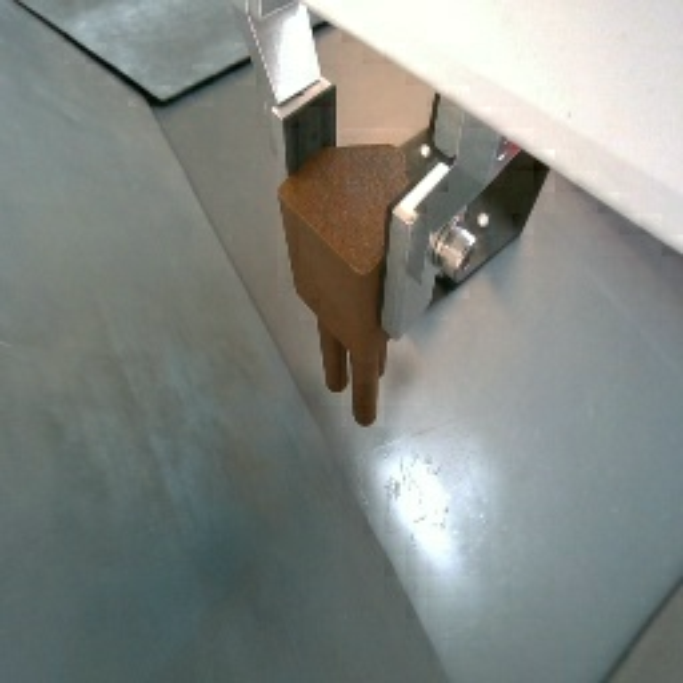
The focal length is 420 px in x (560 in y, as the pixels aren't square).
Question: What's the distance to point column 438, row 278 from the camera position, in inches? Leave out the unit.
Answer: 14

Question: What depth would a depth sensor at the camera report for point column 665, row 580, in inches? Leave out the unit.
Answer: 10

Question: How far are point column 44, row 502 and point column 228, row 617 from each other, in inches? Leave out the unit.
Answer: 3

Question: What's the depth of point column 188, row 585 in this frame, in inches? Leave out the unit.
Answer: 7

